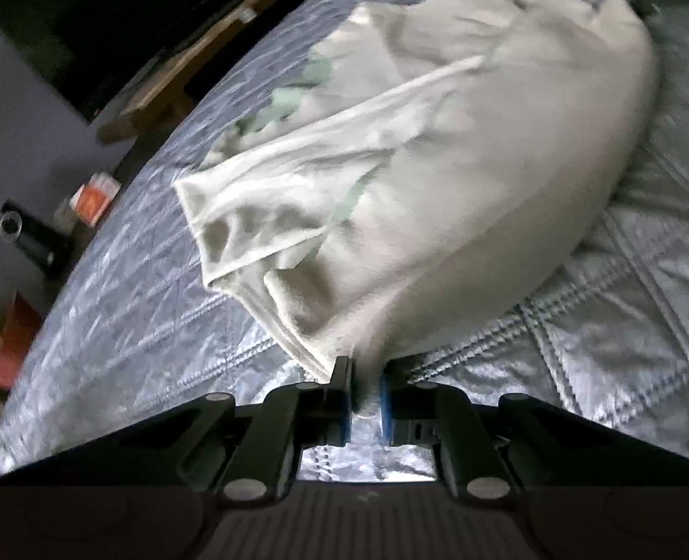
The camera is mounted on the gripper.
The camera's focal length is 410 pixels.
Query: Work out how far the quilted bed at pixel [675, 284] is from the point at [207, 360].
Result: 8.6 inches
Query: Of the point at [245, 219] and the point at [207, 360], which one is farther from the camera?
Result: the point at [245, 219]
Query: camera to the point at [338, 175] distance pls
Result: 9.0 inches
